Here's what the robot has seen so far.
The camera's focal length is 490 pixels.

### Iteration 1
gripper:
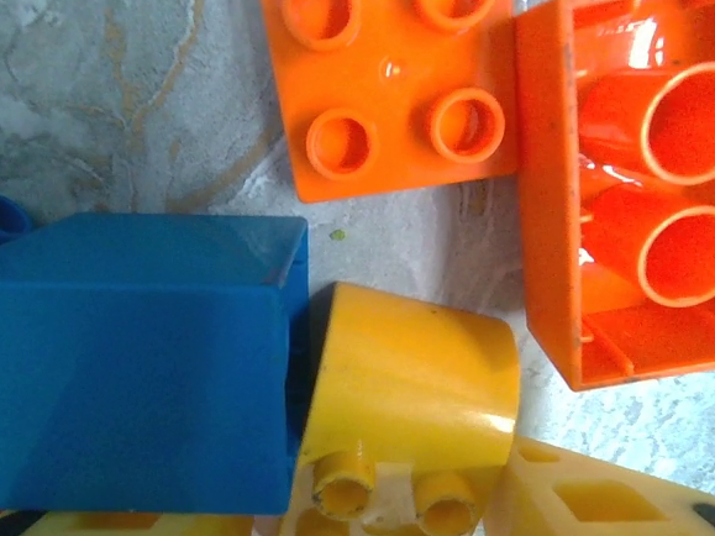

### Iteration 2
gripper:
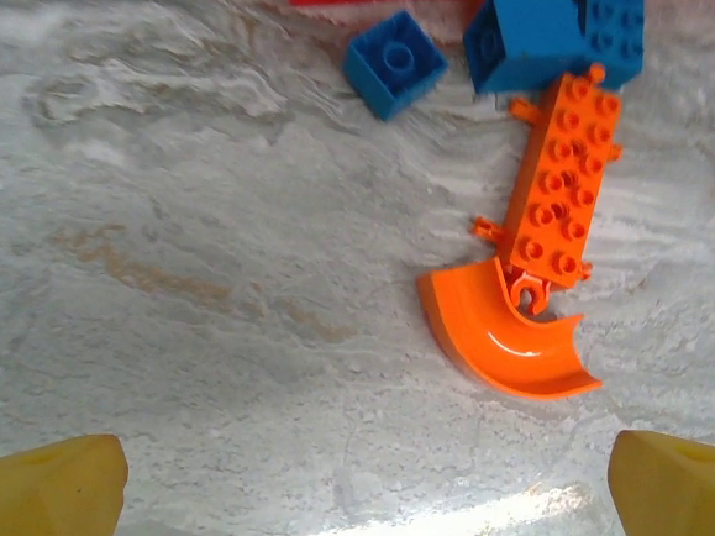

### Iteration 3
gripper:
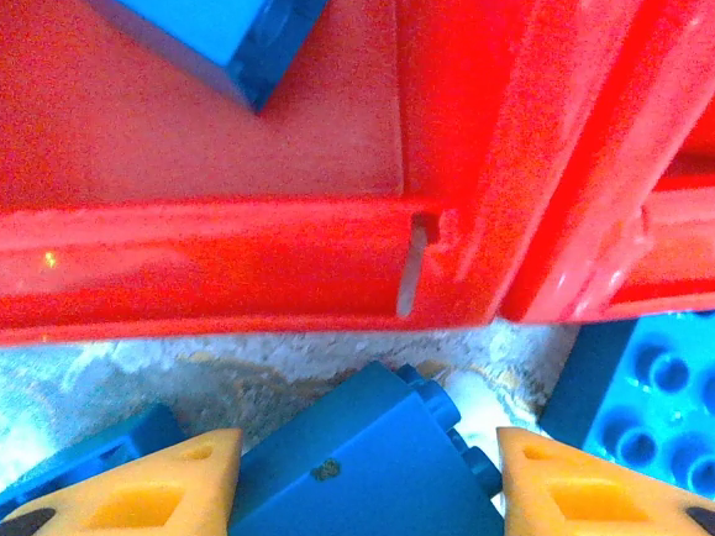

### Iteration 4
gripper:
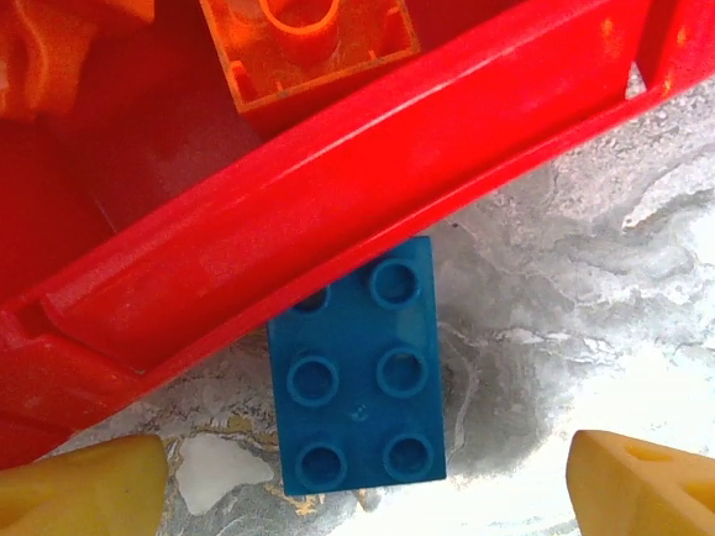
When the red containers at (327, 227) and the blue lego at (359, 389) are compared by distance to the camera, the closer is the red containers.
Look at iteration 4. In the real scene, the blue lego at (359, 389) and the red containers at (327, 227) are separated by 3.7 centimetres, point to point.
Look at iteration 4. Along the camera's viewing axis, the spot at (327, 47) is 8.4 centimetres out.
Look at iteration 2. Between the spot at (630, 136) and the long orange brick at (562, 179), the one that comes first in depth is the long orange brick at (562, 179).
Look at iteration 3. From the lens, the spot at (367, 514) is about 7.7 centimetres away.
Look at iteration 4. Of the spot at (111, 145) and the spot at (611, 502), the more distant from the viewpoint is the spot at (111, 145).
